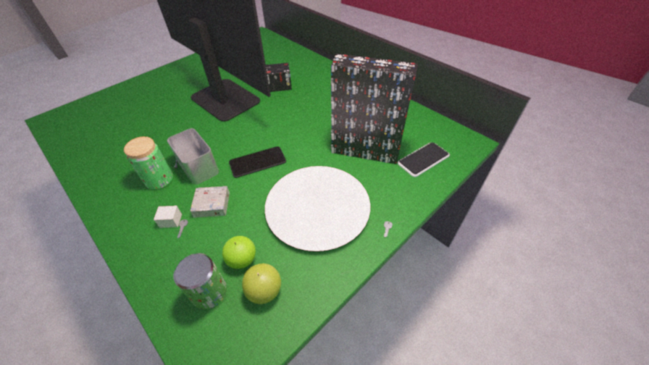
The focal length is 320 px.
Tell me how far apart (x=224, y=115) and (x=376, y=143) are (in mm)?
528

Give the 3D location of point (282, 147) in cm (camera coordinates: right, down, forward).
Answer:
(-13.0, -10.8, 98.9)

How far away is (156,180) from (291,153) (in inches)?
14.80

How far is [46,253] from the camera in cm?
149.7

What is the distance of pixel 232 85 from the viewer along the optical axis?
1201mm

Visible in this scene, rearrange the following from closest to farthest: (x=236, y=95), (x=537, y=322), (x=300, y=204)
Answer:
(x=300, y=204), (x=236, y=95), (x=537, y=322)

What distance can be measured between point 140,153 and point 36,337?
3.476ft

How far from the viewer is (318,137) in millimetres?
1015

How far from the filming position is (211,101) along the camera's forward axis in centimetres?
113.6

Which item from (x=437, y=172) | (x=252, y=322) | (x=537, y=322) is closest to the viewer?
(x=252, y=322)

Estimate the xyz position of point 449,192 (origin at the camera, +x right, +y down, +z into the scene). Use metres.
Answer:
(0.334, 0.026, 0.862)

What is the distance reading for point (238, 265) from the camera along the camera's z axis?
2.265 ft

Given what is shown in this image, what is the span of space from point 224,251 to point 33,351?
114.5cm

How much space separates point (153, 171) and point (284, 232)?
1.256 feet

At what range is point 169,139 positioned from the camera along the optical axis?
897 mm

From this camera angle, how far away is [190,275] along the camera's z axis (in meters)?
0.601

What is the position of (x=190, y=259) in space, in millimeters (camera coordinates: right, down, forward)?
(-260, 149, 622)

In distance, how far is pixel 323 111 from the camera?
110.6cm

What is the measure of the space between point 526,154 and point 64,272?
243.9 centimetres

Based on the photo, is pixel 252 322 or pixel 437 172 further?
pixel 437 172

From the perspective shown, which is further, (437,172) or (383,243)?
(437,172)

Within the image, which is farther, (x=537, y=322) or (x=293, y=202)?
(x=537, y=322)

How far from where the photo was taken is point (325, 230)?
2.575 feet
